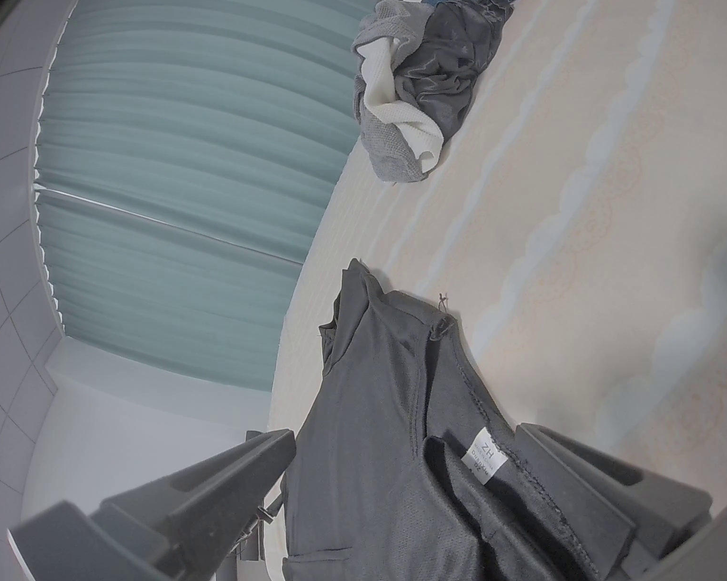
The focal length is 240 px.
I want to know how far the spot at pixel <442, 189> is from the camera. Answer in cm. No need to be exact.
21cm.

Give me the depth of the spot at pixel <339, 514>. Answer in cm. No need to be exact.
21cm.

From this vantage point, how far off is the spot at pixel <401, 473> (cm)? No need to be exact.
14cm.

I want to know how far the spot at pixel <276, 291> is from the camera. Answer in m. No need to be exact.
1.80m.

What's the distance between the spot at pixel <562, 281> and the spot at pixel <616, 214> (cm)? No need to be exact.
4cm.

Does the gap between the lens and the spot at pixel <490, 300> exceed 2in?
Yes.

